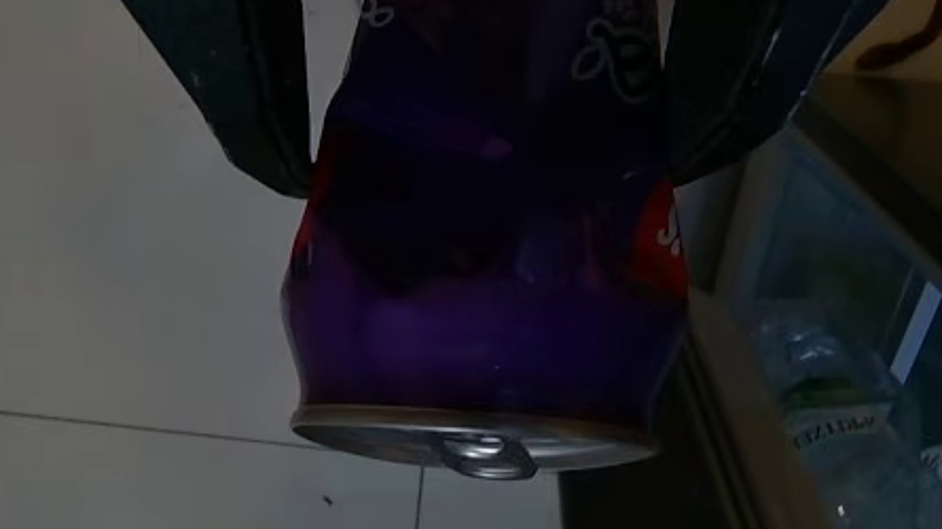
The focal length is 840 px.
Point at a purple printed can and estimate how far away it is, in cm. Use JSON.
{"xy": [487, 280], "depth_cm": 8.4}
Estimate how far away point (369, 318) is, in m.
0.087
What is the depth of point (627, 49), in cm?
9.4
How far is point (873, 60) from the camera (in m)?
0.609
